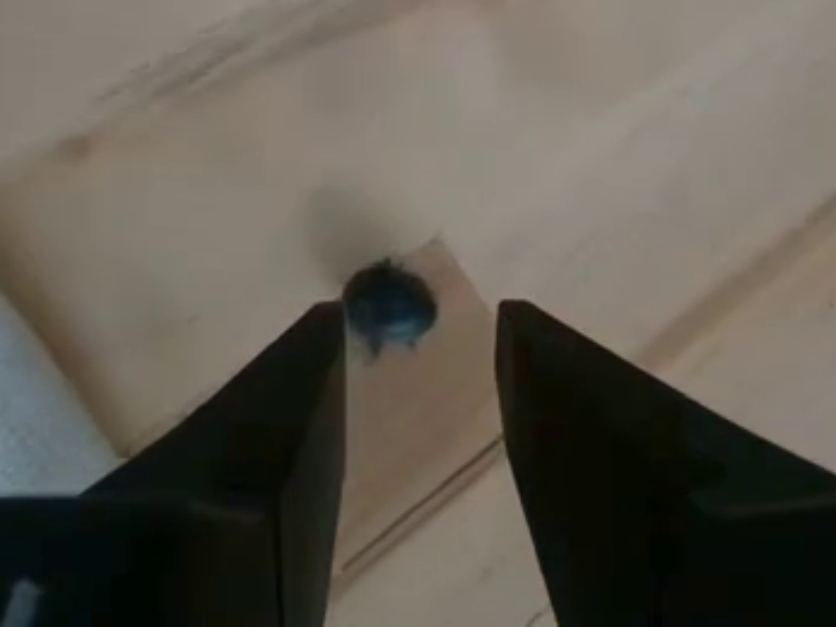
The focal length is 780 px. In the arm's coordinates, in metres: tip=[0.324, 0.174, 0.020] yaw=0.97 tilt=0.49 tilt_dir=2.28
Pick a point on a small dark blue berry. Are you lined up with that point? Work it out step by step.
Small dark blue berry: pixel (391, 307)
Going straight down, the gripper lands at: (407, 326)
Gap right in the image ≈ -0.002 m
Gap up in the image ≈ 0.003 m
Image right, in the arm's axes = (cos(yaw), sin(yaw)) = (cos(0.97), sin(0.97)) = (0.565, 0.825)
Image up, in the arm's axes = (-sin(yaw), cos(yaw)) = (-0.825, 0.565)
Move = gap right × image right + gap up × image up = -0.002 × (0.565, 0.825) + 0.003 × (-0.825, 0.565) = (-0.004, 0.000) m
Goal = tip + move = (0.324, 0.174) + (-0.004, 0.000) = (0.320, 0.174) m
Length of the move = √((-0.004)² + 0.000²) = 0.004 m
Lined up (within 0.02 m)? 0.004 < 0.02, so yes
